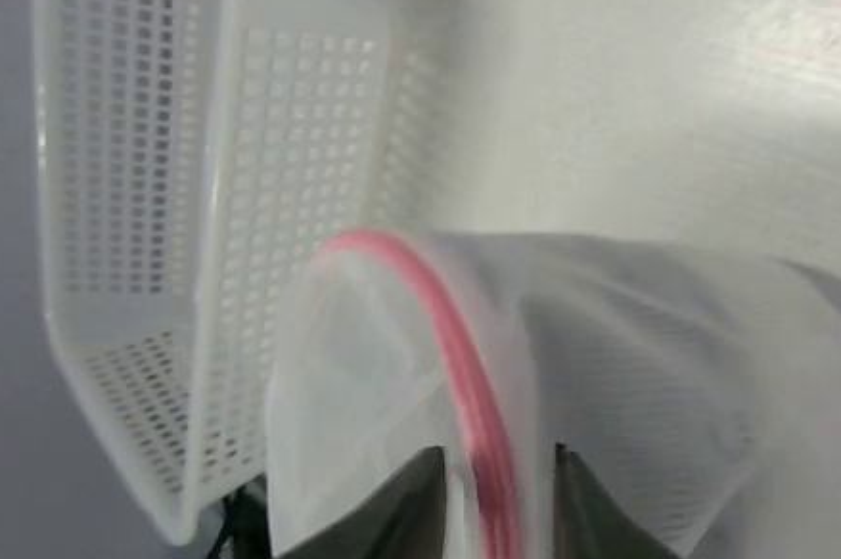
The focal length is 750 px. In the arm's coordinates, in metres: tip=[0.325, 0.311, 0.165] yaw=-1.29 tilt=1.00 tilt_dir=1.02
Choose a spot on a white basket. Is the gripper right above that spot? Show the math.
White basket: pixel (238, 77)
Spot straight below the gripper: (498, 464)
Error right in the picture: about -0.206 m
Error up in the picture: about 0.104 m
Picture right, in the arm's axes = (cos(yaw), sin(yaw)) = (cos(-1.29), sin(-1.29)) = (0.277, -0.961)
Picture up, in the arm's axes = (-sin(yaw), cos(yaw)) = (0.961, 0.277)
Move = error right * picture right + error up * picture up = -0.206 * (0.277, -0.961) + 0.104 * (0.961, 0.277) = (0.043, 0.227) m
Goal = tip + move = (0.325, 0.311) + (0.043, 0.227) = (0.368, 0.538) m
Distance to move = sqrt(0.043^2 + 0.227^2) = 0.231 m
Lined up (within 0.02 m)? 0.231 >= 0.02, so no
